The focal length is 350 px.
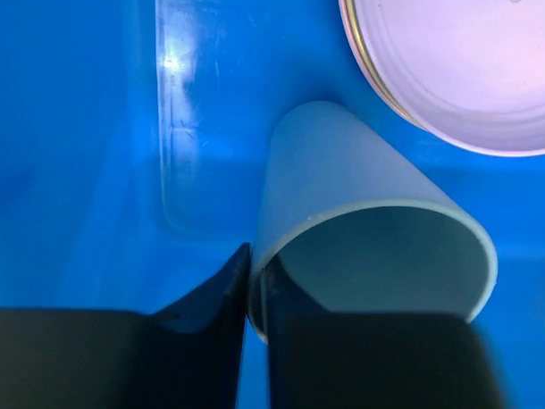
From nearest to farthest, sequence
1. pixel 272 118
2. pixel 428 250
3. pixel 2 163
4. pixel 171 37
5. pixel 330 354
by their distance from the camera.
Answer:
pixel 330 354 < pixel 2 163 < pixel 428 250 < pixel 171 37 < pixel 272 118

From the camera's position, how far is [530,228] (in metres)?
0.294

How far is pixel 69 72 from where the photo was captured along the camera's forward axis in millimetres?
134

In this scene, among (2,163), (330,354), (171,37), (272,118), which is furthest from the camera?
(272,118)

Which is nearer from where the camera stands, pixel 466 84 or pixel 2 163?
pixel 2 163

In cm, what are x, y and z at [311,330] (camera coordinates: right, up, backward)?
(0.4, -1.2, -3.3)

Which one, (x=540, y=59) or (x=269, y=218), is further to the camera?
(x=540, y=59)

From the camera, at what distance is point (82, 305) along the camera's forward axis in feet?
0.500

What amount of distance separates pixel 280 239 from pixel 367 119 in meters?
0.158

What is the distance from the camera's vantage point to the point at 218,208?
24.8 cm

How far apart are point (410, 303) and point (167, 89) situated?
0.176 m

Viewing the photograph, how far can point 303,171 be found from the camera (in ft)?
0.440

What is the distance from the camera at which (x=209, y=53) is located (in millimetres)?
206

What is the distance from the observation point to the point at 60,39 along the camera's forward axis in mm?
126

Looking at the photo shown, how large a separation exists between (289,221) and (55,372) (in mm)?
83

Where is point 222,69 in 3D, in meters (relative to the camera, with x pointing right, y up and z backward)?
(-0.030, 0.081, -0.210)

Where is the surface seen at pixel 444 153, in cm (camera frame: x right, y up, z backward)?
(12.4, 3.7, -25.3)

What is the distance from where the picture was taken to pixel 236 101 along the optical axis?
219 mm

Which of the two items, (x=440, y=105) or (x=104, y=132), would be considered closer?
(x=104, y=132)

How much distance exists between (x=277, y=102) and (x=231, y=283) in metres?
0.153

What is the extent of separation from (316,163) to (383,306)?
0.071 meters

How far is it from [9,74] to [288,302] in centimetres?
10.4

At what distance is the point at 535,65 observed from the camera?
0.211 m
